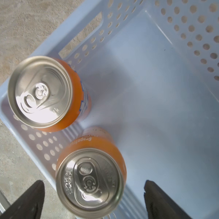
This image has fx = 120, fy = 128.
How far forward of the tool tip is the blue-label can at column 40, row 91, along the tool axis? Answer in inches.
1.4 inches

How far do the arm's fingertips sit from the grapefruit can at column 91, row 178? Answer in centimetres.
0.6 centimetres

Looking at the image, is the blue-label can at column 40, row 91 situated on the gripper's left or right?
Left

